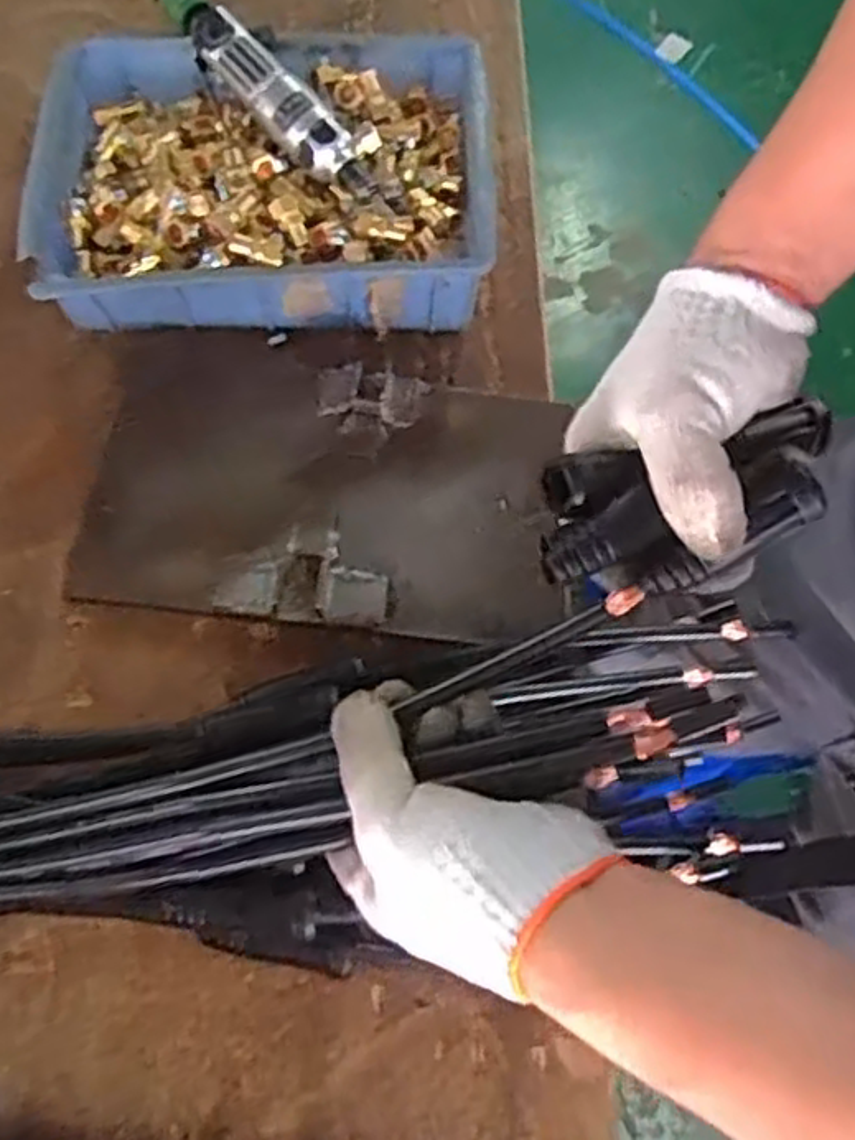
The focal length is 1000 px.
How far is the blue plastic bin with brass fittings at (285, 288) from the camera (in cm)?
69.3
